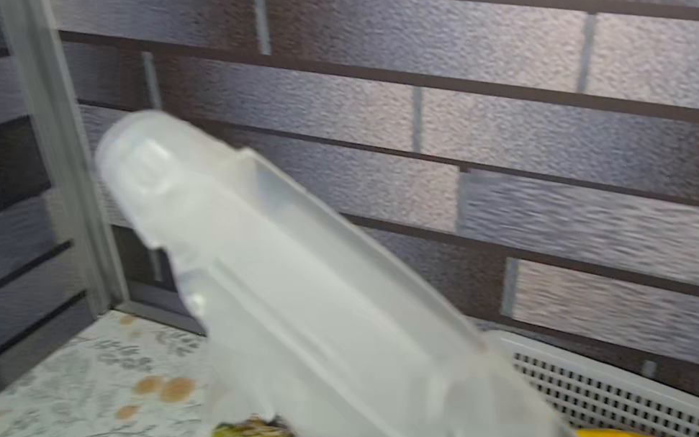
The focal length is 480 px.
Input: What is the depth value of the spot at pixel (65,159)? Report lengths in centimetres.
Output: 77cm
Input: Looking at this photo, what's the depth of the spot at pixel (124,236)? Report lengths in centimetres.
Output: 84cm
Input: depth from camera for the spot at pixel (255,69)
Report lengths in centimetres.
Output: 59cm
